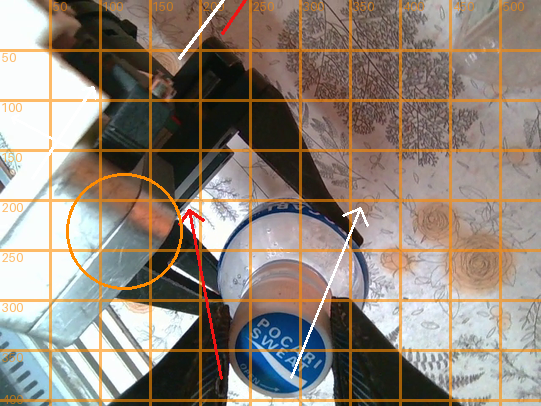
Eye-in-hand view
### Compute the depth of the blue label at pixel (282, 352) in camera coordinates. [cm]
8.9 cm

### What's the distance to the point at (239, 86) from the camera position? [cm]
12.0 cm

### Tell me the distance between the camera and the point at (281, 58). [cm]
24.1 cm

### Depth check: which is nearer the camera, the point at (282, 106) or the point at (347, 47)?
the point at (282, 106)

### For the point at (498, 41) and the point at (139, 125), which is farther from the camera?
the point at (498, 41)

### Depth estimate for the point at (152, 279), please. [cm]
12.7 cm

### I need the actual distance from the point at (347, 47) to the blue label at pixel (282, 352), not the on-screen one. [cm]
21.6 cm

